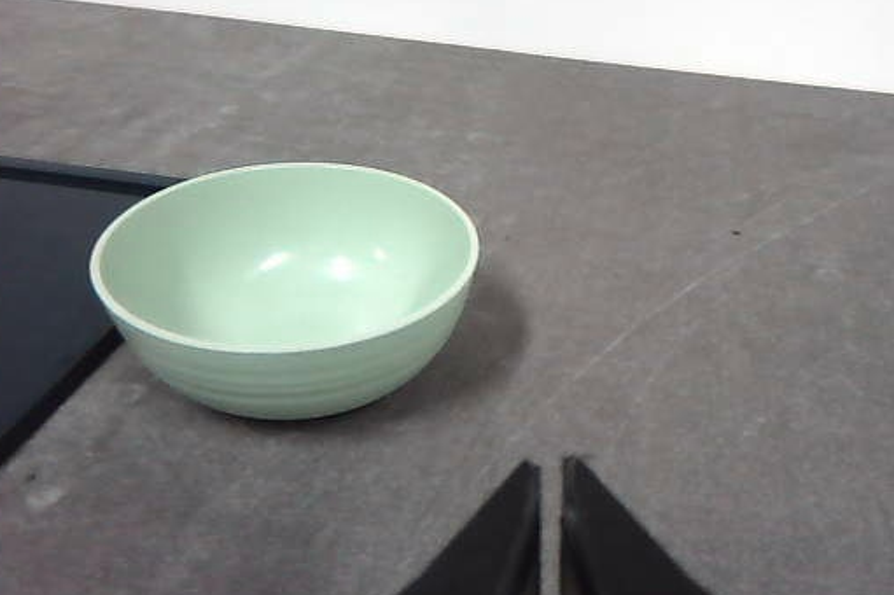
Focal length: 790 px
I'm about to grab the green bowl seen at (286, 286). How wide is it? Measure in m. Best guess: 0.121 m.
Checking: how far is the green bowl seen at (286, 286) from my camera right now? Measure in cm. 35.8 cm or so.
